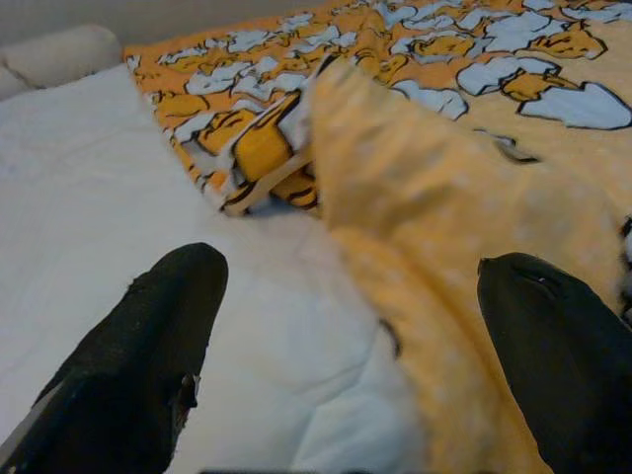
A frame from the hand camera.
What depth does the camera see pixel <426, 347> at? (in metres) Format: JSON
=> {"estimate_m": 0.289}
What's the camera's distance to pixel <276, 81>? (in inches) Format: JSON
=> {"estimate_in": 27.5}
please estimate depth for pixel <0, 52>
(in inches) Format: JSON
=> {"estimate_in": 40.6}
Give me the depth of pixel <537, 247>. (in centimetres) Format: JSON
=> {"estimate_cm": 27.2}
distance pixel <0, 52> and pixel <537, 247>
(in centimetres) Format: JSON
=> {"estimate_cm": 132.3}
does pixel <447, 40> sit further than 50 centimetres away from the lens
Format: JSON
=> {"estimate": true}
